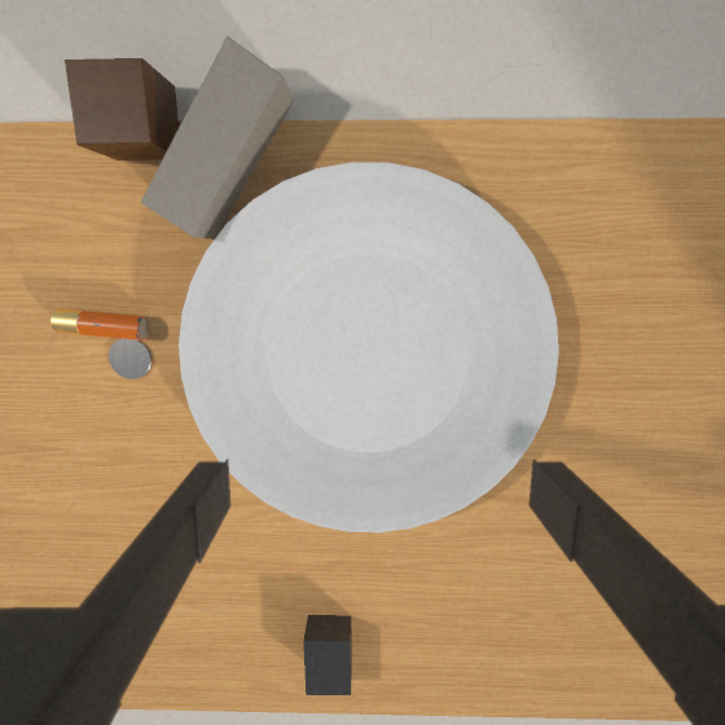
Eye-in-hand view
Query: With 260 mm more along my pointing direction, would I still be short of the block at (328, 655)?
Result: No
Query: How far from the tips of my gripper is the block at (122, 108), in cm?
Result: 20.7 cm
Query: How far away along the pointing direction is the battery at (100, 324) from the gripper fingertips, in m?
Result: 0.131 m
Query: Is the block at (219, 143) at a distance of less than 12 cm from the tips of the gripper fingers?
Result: No
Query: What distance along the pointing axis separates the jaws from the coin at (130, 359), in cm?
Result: 14.3 cm
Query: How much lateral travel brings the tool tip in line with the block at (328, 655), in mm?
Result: Left 26 mm
